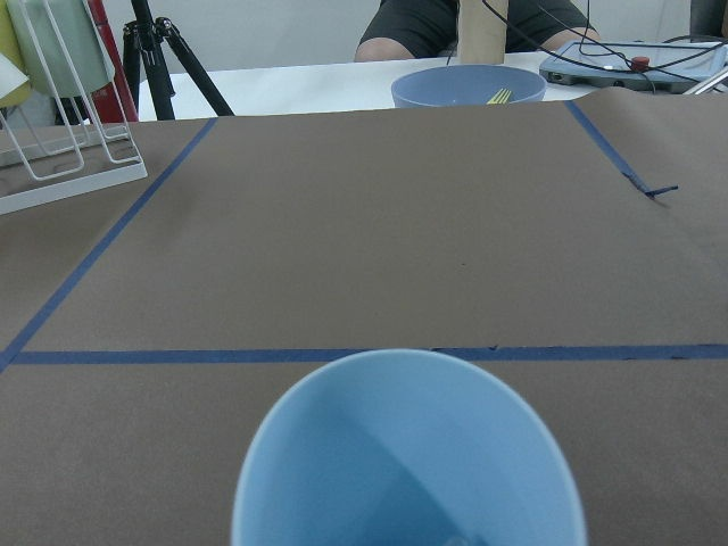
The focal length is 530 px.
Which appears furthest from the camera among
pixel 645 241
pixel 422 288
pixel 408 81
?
pixel 408 81

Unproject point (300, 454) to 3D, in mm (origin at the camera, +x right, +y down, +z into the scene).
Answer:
(-18, 52, 153)

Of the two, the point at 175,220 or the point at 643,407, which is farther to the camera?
the point at 175,220

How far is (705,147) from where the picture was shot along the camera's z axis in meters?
0.460

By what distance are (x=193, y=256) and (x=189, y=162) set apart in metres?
0.183

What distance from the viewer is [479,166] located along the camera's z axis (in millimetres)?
458

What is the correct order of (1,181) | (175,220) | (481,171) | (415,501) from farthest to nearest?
(1,181)
(481,171)
(175,220)
(415,501)

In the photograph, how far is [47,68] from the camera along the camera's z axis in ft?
1.471

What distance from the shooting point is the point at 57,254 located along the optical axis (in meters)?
0.385

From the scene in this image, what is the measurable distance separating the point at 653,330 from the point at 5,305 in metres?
0.386

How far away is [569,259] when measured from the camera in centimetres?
33.5

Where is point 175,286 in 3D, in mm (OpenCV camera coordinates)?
(-122, 6, 342)

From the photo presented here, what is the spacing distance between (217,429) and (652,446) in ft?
0.619

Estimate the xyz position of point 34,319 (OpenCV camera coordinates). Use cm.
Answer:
(-20.1, 2.6, 32.2)

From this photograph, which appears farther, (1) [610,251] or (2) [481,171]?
(2) [481,171]

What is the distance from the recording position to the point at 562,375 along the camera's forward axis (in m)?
0.255

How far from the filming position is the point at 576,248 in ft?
1.132

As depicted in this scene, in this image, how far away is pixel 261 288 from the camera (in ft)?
1.091

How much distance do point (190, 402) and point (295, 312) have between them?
79 mm

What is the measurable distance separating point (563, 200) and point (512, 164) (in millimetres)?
75

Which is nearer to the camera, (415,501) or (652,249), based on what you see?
(415,501)

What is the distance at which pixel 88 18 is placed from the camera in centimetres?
46.3

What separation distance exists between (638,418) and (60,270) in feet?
1.194
